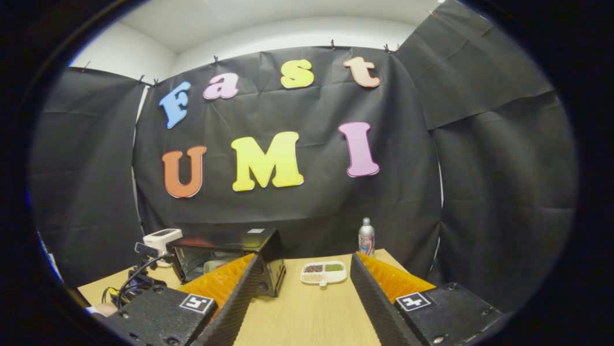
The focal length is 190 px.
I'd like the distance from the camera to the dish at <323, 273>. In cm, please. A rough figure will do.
About 55 cm
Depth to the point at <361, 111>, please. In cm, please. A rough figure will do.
About 88 cm
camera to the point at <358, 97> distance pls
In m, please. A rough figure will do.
About 0.90 m
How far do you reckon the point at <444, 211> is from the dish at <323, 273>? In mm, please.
About 696 mm
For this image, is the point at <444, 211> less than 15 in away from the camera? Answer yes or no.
No
